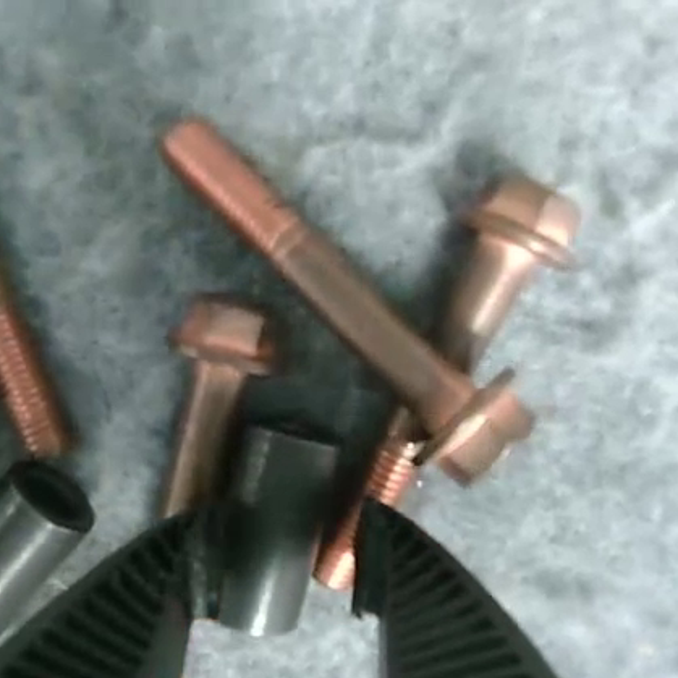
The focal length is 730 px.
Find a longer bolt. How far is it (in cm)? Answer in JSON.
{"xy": [473, 424], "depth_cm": 10.8}
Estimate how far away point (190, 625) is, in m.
0.113
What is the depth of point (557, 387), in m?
0.124
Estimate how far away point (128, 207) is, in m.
0.128
